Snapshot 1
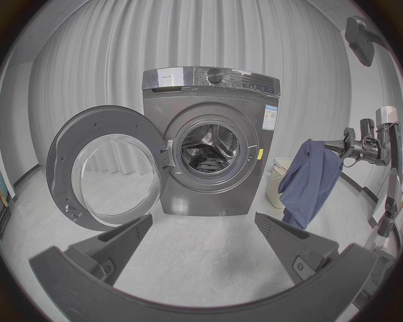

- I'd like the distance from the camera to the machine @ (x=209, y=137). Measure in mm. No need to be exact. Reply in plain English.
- Depth: 762 millimetres.
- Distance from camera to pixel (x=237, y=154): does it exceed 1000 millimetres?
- no
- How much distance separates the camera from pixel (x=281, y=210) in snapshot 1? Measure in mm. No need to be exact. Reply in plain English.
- It's about 724 millimetres away.
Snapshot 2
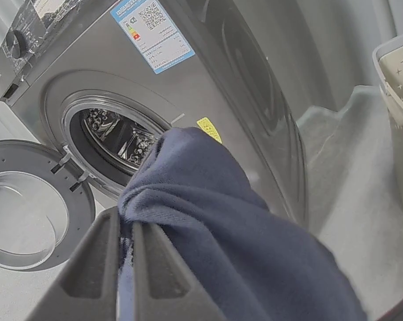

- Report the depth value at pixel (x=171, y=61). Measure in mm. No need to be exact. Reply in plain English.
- I'd estimate 285 millimetres.
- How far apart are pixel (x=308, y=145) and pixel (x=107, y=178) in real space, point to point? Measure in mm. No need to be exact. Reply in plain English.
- They're about 702 millimetres apart.
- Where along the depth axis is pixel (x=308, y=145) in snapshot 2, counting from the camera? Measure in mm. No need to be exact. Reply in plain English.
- Around 871 millimetres.
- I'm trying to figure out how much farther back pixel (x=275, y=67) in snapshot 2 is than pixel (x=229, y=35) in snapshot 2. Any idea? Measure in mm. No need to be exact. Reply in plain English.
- Roughly 403 millimetres farther from the camera.
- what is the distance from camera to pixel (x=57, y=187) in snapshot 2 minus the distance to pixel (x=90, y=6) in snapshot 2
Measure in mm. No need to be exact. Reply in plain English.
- 338 millimetres more distance.
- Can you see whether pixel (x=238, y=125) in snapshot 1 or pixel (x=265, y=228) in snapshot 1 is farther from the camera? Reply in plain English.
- Pixel (x=238, y=125) in snapshot 1.
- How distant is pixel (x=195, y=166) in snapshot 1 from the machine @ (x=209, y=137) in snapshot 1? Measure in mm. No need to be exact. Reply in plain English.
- The distance is about 232 millimetres.
